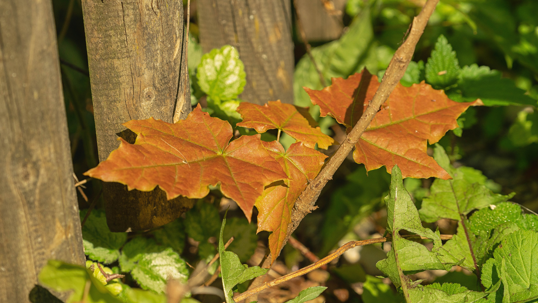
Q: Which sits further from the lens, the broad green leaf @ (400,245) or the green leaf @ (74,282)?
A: the broad green leaf
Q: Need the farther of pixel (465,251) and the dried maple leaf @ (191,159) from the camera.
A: pixel (465,251)
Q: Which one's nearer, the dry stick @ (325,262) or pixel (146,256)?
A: the dry stick @ (325,262)
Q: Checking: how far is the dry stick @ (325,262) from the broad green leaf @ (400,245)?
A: 48 mm
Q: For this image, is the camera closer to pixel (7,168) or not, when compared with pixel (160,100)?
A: yep
